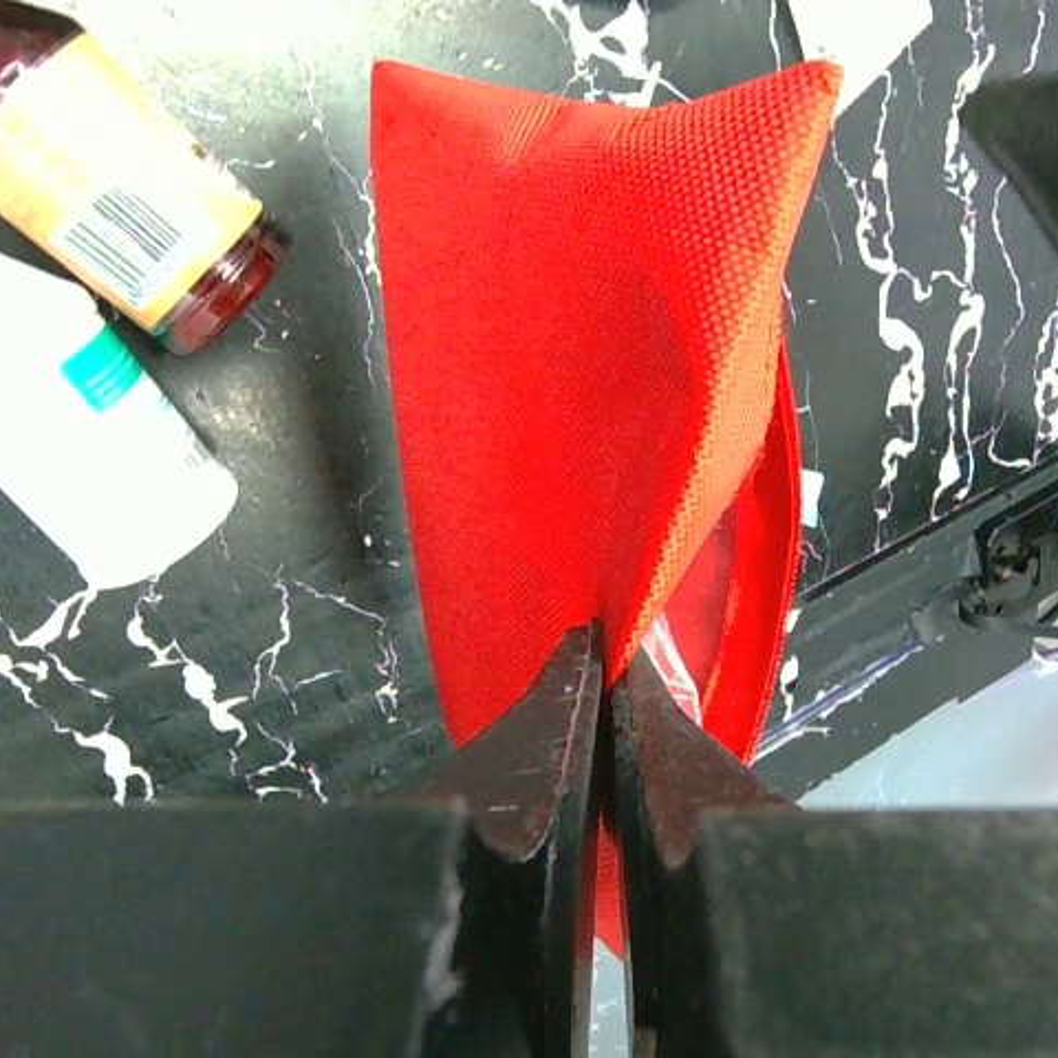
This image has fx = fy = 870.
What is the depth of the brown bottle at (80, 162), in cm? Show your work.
Real size ≈ 4.0 cm
Opposite edges: (27, 232), (139, 88)
Apparent size = √((139 − 27)² + (232 − 88)²) = 182 px
Depth = focal length × real size ÷ apparent size = 870 × 4.0 ÷ 182 = 19.1 cm
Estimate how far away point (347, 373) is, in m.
0.267
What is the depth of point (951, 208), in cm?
36.5
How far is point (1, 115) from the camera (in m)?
0.173
